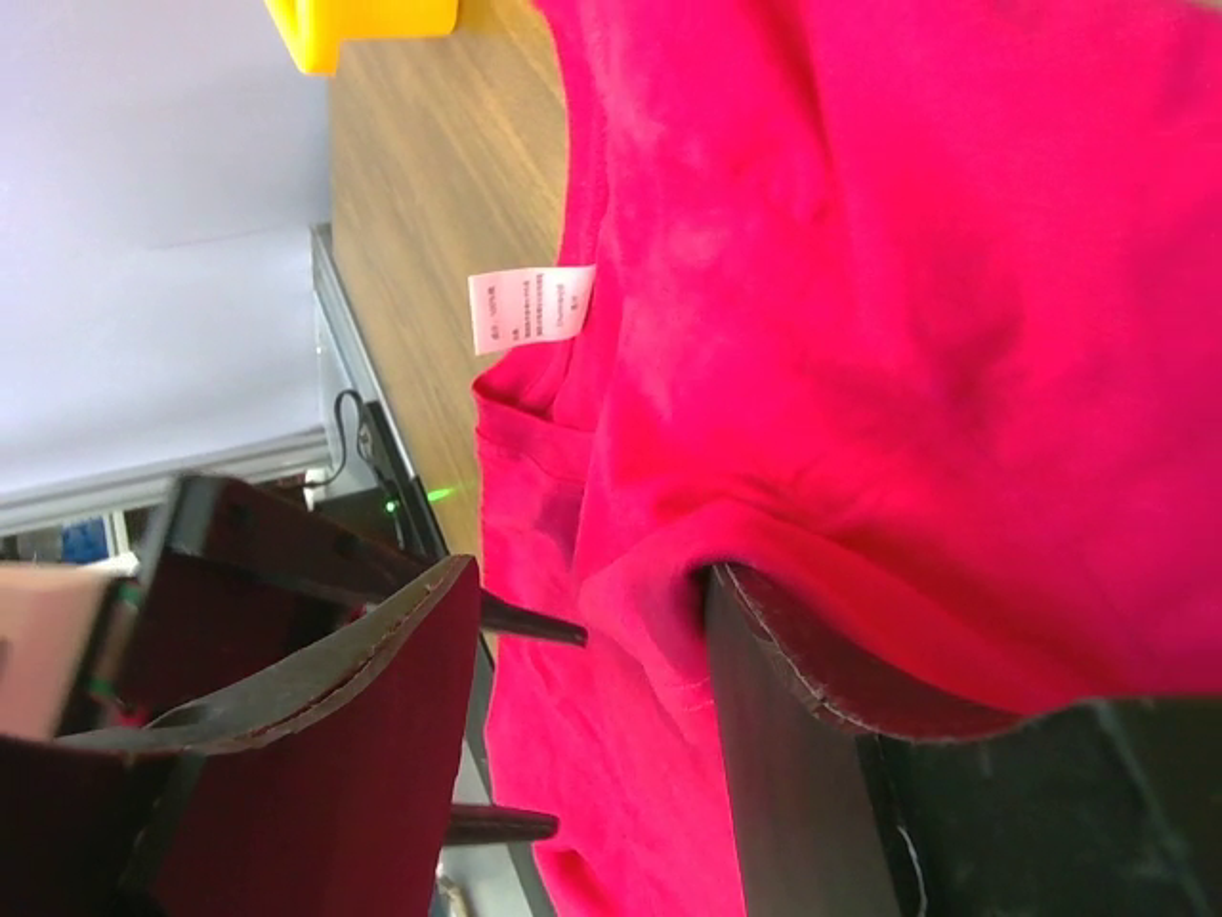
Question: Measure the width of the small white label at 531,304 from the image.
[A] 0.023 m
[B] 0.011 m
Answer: [A] 0.023 m

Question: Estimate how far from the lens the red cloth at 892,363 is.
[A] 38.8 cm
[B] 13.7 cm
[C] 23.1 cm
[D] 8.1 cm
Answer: [B] 13.7 cm

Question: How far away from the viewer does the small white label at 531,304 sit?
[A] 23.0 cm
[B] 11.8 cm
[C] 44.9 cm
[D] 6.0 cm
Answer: [A] 23.0 cm

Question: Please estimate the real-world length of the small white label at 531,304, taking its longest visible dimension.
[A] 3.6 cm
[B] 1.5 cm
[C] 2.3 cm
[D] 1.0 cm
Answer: [A] 3.6 cm

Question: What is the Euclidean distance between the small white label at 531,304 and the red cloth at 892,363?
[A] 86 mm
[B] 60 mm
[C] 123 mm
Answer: [C] 123 mm

